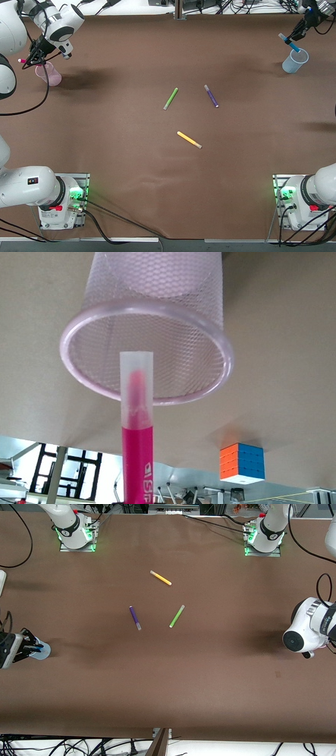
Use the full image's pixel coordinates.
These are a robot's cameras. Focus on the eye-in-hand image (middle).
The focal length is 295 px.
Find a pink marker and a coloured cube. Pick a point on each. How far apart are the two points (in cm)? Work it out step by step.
Pink marker: at (137, 451), depth ~ 13.6 cm
Coloured cube: at (242, 461), depth ~ 52.3 cm
Gap in the image plane ~ 17.9 cm
Depth gap = 52.3 - 13.6 = 38.7 cm
Distance = sqrt(gap in the image plane**2 + depth gap**2) = sqrt(17.9**2 + 38.7**2) = 42.6 cm
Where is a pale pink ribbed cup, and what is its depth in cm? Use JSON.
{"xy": [162, 275], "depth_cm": 12.5}
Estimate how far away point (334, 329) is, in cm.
25.0
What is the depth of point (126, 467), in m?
0.139
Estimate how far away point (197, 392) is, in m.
0.174
